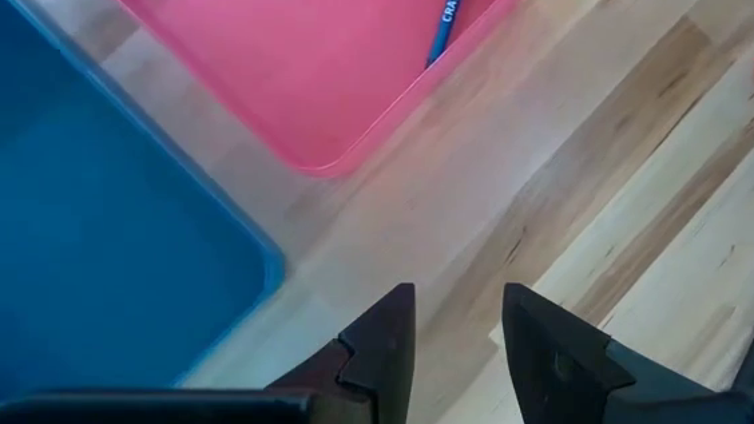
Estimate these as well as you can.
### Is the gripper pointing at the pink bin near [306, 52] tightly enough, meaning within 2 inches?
no

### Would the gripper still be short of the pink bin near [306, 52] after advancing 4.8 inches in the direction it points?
yes

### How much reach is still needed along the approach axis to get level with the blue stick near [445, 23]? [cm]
17.7 centimetres

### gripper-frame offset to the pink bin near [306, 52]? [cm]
8.0 centimetres left, then 6.7 centimetres up, then 17.4 centimetres forward

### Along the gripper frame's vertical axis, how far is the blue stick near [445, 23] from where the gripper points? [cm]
8.2 centimetres up

